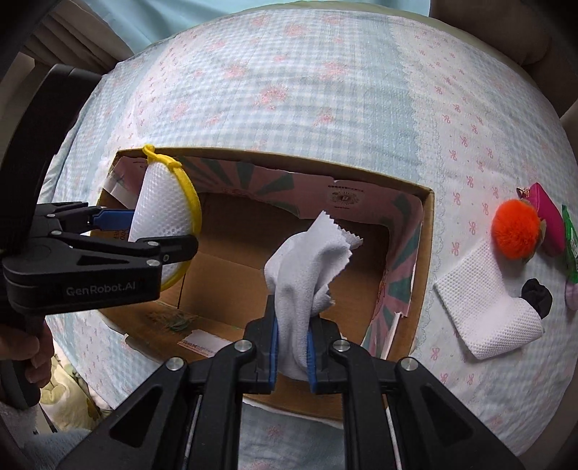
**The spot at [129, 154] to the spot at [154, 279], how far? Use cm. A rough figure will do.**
18

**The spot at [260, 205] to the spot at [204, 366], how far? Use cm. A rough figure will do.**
19

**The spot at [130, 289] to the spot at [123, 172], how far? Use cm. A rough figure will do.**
20

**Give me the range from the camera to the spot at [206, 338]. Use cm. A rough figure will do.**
18

